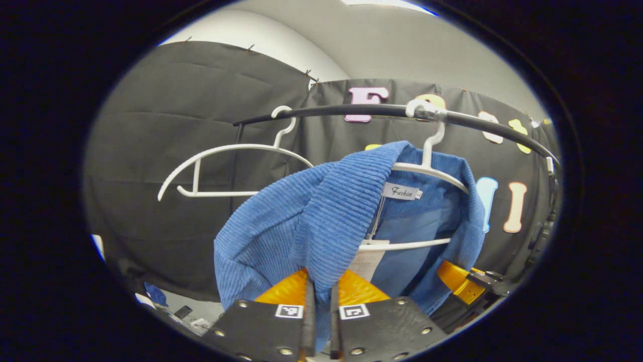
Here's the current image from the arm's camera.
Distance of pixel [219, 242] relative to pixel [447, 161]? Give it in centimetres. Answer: about 29.9 centimetres
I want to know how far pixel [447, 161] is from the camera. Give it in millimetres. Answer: about 166 millimetres
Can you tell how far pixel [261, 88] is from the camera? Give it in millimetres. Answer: about 897 millimetres
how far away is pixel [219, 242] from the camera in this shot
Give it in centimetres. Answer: about 13.3 centimetres
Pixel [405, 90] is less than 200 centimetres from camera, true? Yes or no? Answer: yes
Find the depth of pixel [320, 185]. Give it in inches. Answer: about 5.0 inches
